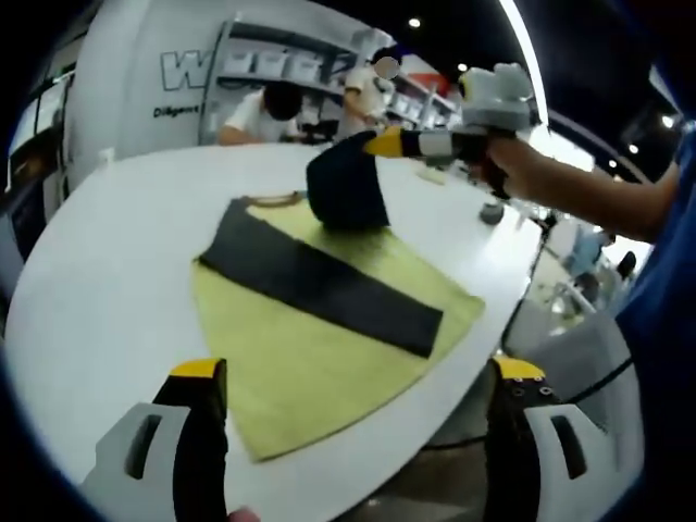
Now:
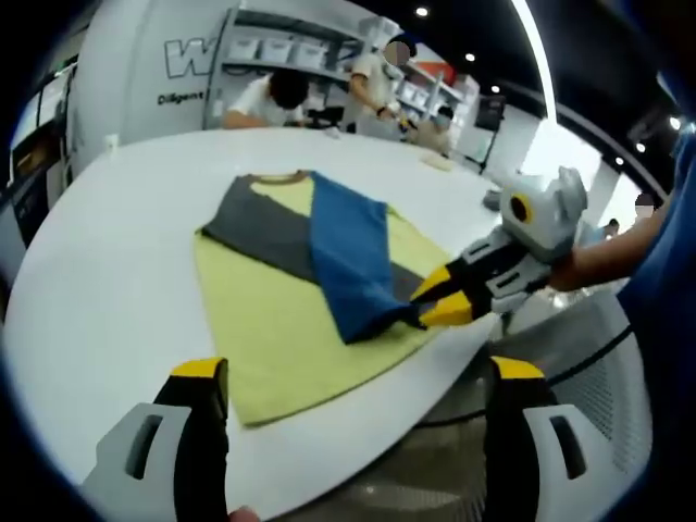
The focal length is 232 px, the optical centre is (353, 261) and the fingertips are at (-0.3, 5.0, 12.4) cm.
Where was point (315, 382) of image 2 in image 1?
[322, 413]
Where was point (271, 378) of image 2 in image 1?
[279, 412]
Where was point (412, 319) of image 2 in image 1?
[413, 346]
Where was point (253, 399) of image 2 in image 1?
[262, 433]
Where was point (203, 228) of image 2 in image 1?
[201, 256]
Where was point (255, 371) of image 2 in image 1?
[262, 406]
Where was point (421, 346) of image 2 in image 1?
[423, 374]
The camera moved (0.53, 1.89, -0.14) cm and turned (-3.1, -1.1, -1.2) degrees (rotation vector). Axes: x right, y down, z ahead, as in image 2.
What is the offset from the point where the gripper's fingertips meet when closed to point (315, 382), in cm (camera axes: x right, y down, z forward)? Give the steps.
In image 1: (322, 413)
Lens distortion: too large to triangulate
Depth ≈ 16.9 cm
Right of the camera ≈ -3.1 cm
Down from the camera ≈ 9.8 cm
Offset = (right, down, depth) - fingertips = (-3.1, 9.8, 16.9) - (-0.3, 5.0, 12.4) = (-2.8, 4.8, 4.5) cm
If I closed now, would that point be between the fingertips? no
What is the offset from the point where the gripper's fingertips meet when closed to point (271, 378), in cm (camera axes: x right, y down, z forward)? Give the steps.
In image 1: (279, 412)
Lens distortion: too large to triangulate
Depth ≈ 16.0 cm
Right of the camera ≈ -6.6 cm
Down from the camera ≈ 9.4 cm
Offset = (right, down, depth) - fingertips = (-6.6, 9.4, 16.0) - (-0.3, 5.0, 12.4) = (-6.3, 4.4, 3.6) cm
If I closed now, would that point be between the fingertips? no
